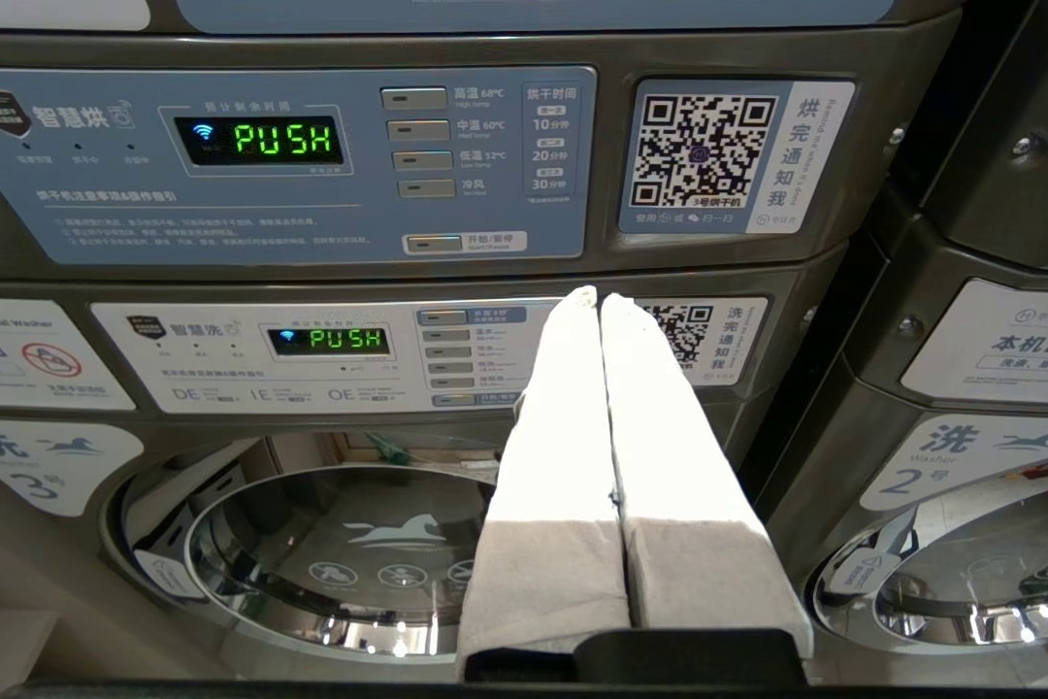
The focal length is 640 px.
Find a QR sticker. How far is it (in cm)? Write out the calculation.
Pixel: (701, 129)
Edges: (634, 149), (761, 153)
Size in the image = sqrt((761 - 634)^2 + (153 - 149)^2) = 127 px
Real size ≈ 6.2 cm
Distance from the camera = focal length * real size / size in the image = 640 * 6.2 / 127 = 31.2 cm
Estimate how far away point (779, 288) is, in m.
0.386
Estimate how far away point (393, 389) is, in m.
0.419
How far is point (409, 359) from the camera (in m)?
0.398
